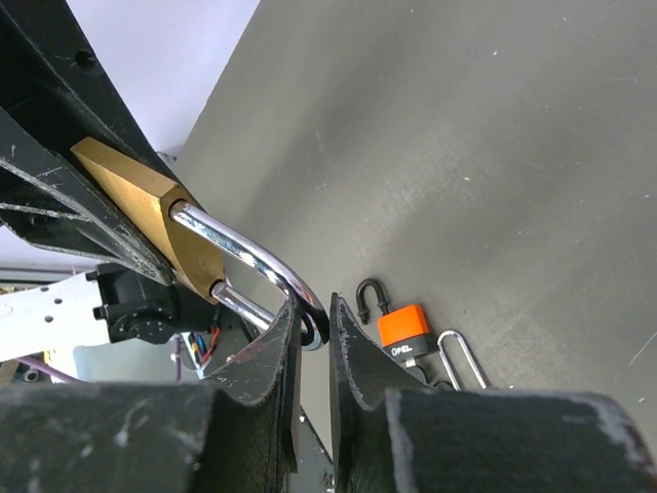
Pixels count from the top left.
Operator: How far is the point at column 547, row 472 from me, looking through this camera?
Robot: It's about 3.1 centimeters away.
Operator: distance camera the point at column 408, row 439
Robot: Somewhere near 3.2 centimeters.
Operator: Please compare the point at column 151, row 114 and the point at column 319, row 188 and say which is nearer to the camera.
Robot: The point at column 319, row 188 is closer.
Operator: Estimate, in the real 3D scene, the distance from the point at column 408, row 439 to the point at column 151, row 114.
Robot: My estimate is 69.9 centimeters.
